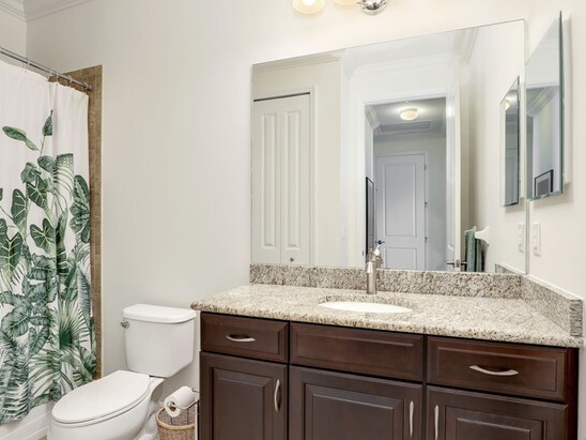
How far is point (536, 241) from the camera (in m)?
1.430
